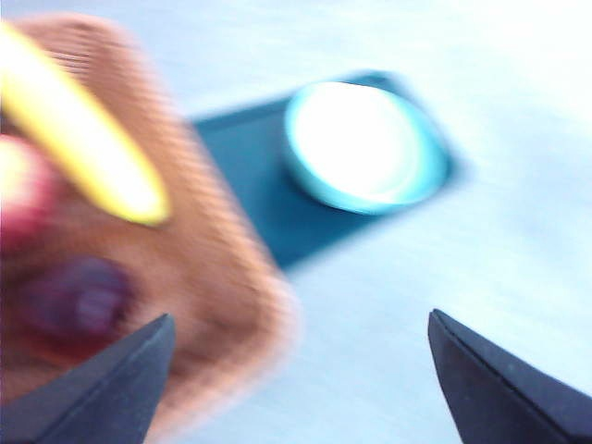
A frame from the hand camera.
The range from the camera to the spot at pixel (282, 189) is 0.369 m.
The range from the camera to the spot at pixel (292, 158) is 0.346 m.
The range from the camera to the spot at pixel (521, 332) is 0.384 m.
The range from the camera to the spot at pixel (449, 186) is 0.442 m.
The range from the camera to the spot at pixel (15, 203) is 0.228 m.
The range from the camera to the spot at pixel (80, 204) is 0.295 m.
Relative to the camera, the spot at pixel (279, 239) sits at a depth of 0.343 m.
